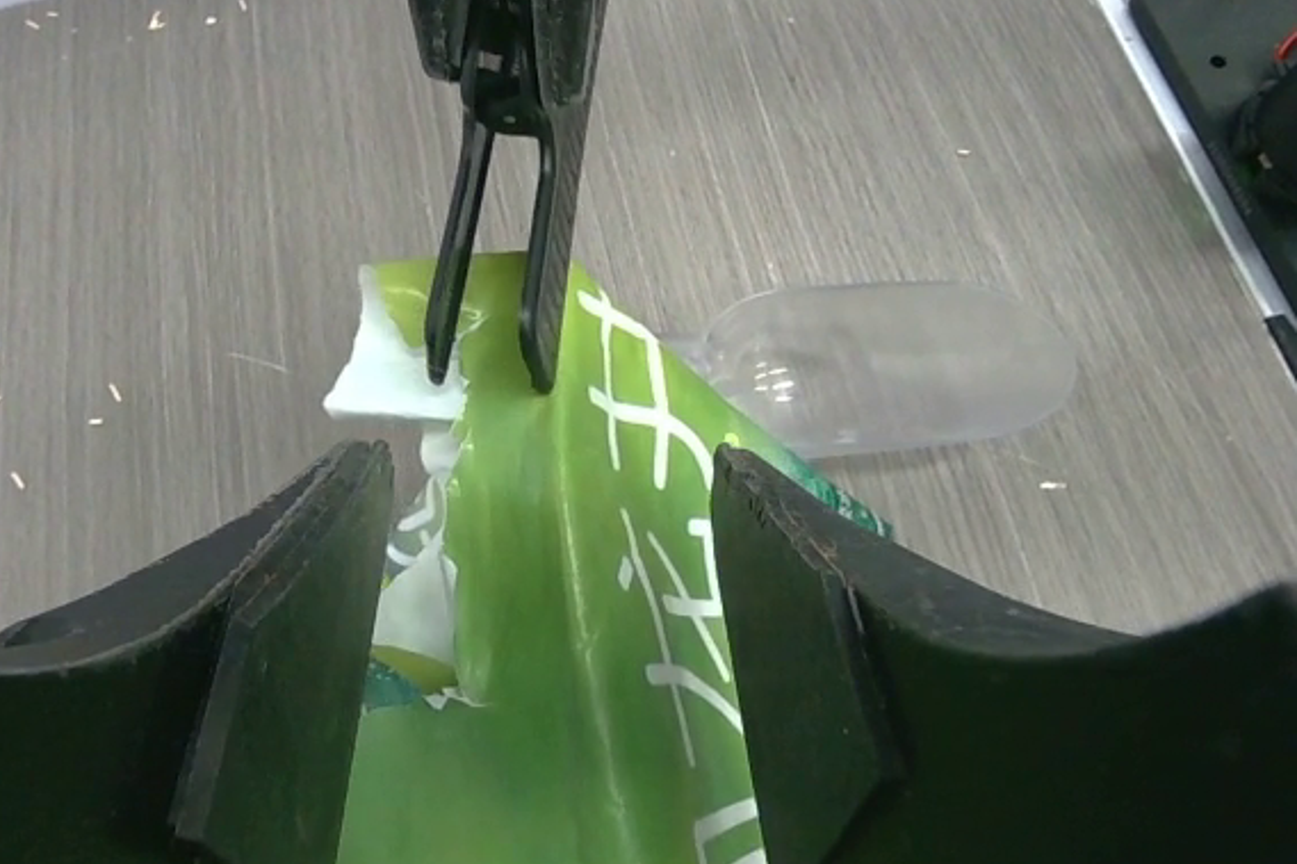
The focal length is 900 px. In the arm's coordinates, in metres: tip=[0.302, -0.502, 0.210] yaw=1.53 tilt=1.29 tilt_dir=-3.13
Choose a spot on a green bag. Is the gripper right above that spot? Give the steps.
Green bag: at (550, 748)
Spot straight below the gripper: (552, 470)
Error right in the image: about 0.000 m
Error up in the image: about -0.044 m
Image right, in the arm's axes = (cos(yaw), sin(yaw)) = (cos(1.53), sin(1.53)) = (0.041, 0.999)
Image up, in the arm's axes = (-sin(yaw), cos(yaw)) = (-0.999, 0.041)
Move = error right * image right + error up * image up = 0.000 * (0.041, 0.999) + (-0.044) * (-0.999, 0.041) = (0.044, -0.002) m
New position = tip + move = (0.302, -0.502) + (0.044, -0.002) = (0.346, -0.504) m
Distance to move = sqrt(0.044^2 + (-0.002)^2) = 0.044 m
Lined up (within 0.02 m)? 0.044 >= 0.02, so no
